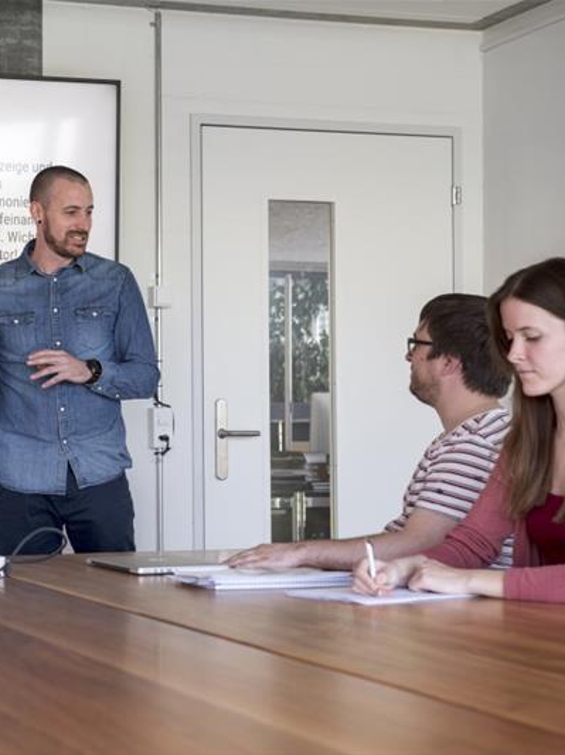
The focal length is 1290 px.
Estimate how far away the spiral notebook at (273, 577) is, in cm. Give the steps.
Edges: (173, 579), (350, 579)
Real size ≈ 32.7 cm
Apparent size = 350 − 173 = 177 px
Depth = focal length × real size / apparent size = 1290 × 32.7 / 177 = 238.3 cm
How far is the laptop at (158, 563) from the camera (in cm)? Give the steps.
Edges: (90, 565), (225, 562)
Real size ≈ 29.1 cm
Apparent size = √((225 − 90)² + (565 − 562)²) = 135 px
Depth = focal length × real size / apparent size = 1290 × 29.1 / 135 = 278.1 cm
